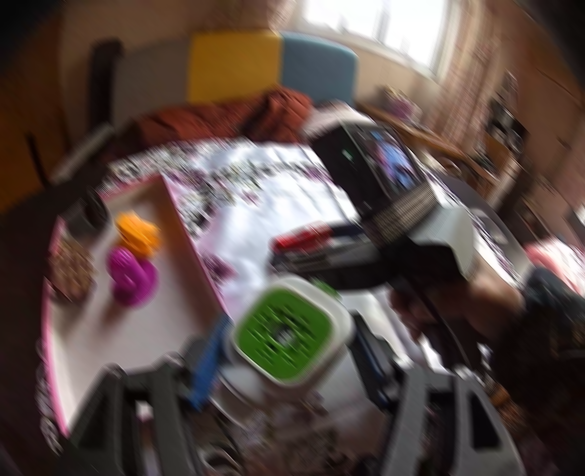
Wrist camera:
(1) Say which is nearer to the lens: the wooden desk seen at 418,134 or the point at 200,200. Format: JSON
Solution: {"answer": "point at 200,200"}
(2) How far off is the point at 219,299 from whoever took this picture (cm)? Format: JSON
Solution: {"answer_cm": 16.7}
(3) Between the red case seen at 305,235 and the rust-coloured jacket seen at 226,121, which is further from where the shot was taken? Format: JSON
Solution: {"answer": "rust-coloured jacket"}
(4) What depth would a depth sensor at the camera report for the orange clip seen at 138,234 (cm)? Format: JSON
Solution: {"answer_cm": 20.7}
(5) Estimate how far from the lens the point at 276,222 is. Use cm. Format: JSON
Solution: {"answer_cm": 28.5}
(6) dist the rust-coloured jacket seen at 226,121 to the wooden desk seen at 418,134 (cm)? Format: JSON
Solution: {"answer_cm": 86.7}
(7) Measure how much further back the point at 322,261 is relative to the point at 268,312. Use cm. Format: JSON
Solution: {"answer_cm": 5.8}
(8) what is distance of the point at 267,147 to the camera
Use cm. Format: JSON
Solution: {"answer_cm": 44.1}
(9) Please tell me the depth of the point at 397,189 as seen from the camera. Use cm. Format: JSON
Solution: {"answer_cm": 11.3}
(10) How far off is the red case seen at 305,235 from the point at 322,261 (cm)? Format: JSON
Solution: {"answer_cm": 9.2}
